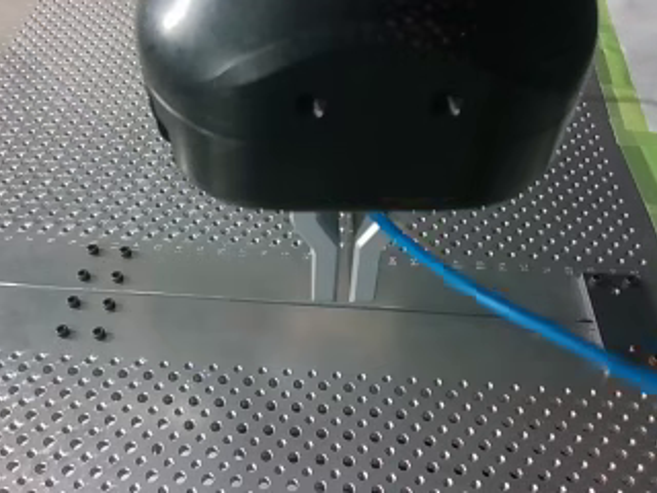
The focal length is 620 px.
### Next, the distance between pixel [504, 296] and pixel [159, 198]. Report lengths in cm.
~34.2 cm.

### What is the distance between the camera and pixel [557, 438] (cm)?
~47.3 cm.

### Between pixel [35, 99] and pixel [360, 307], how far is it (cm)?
~46.2 cm.

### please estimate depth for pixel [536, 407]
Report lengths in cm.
~48.9 cm.

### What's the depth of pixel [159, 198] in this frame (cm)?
~61.7 cm.

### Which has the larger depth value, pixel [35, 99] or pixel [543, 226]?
Pixel [35, 99].

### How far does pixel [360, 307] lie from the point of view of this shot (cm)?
~54.1 cm.

